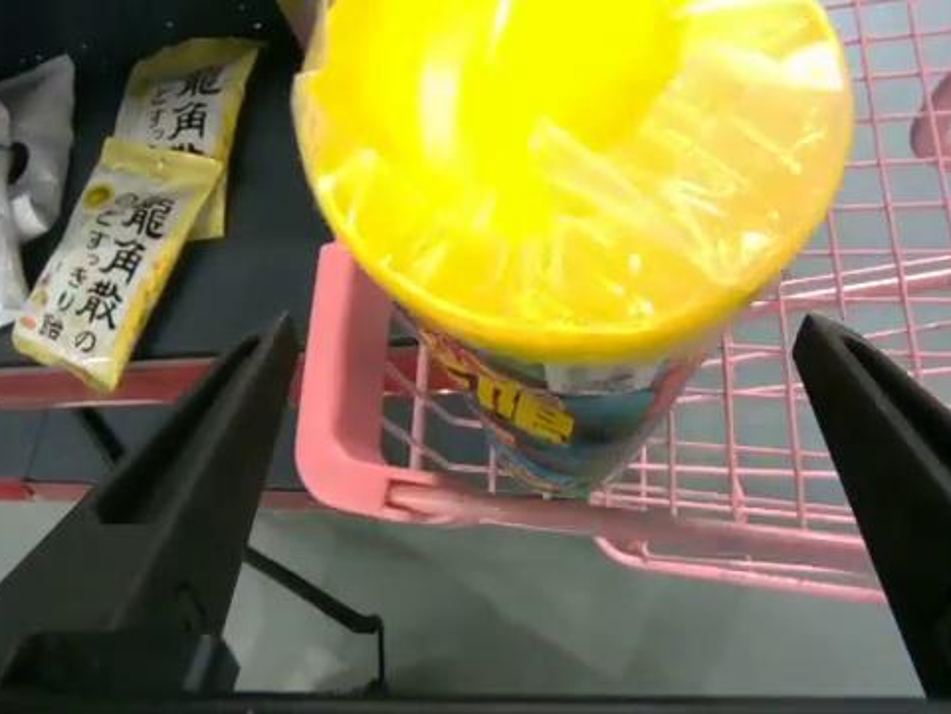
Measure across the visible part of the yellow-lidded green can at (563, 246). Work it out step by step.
Actual size ≈ 5.0 cm
Edges: (347, 246), (799, 246)
Size in pixels = 799 - 347 = 452 px
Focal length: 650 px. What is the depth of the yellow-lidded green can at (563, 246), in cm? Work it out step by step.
Depth = focal length · actual size / size in pixels = 650 · 5.0 / 452 = 7.2 cm
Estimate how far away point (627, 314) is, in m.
0.07
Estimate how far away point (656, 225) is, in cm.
7.1
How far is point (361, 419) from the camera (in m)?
0.18
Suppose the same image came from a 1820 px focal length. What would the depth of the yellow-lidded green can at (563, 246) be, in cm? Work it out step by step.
Depth = focal length · actual size / size in pixels = 1820 · 5.0 / 452 = 20.1 cm
